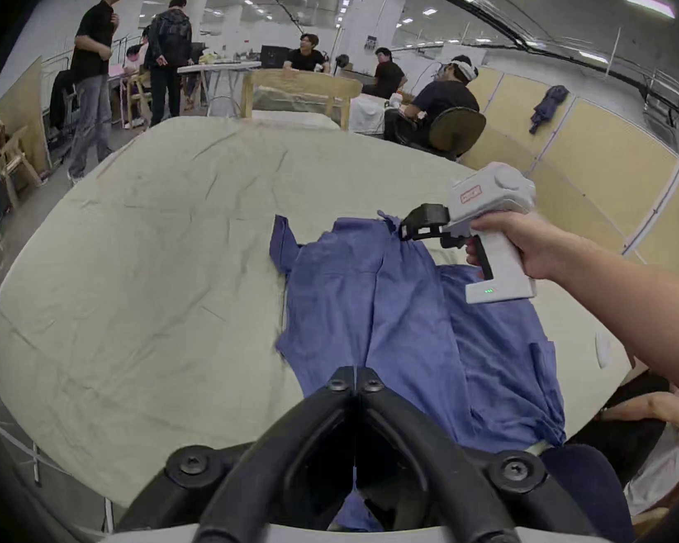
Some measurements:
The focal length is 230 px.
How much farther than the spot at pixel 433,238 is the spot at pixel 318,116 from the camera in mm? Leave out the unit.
670

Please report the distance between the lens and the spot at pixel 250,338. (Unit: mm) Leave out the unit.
268

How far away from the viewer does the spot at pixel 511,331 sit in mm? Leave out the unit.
332

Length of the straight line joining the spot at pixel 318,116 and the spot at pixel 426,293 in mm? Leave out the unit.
1245

